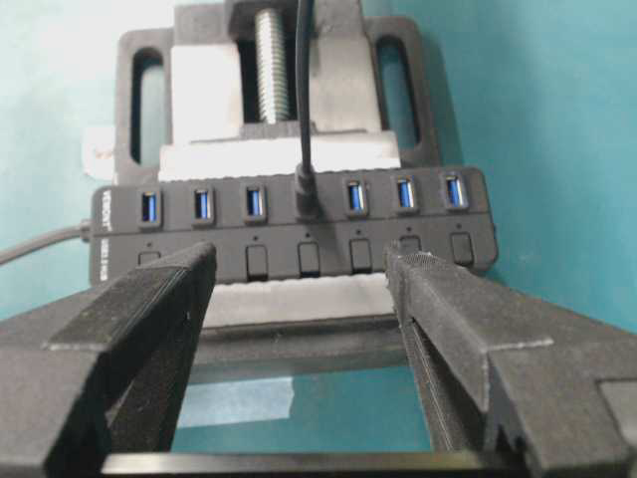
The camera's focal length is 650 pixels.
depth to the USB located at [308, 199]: 25.1 centimeters.
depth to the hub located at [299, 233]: 25.9 centimeters.
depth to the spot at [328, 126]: 30.6 centimeters.
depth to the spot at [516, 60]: 35.7 centimeters.
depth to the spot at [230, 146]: 27.2 centimeters.
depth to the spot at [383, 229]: 26.1 centimeters.
